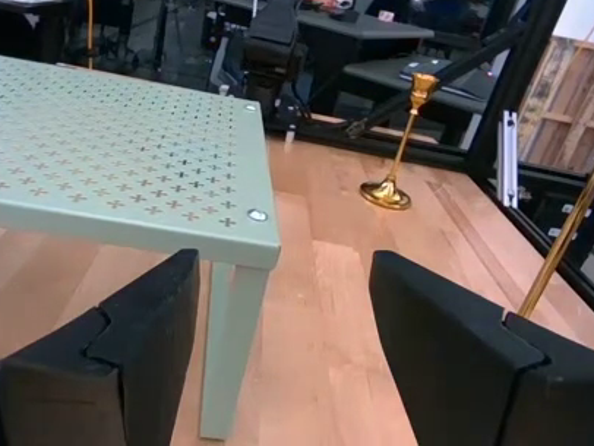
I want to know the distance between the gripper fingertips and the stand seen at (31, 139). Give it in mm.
189 mm, roughly.
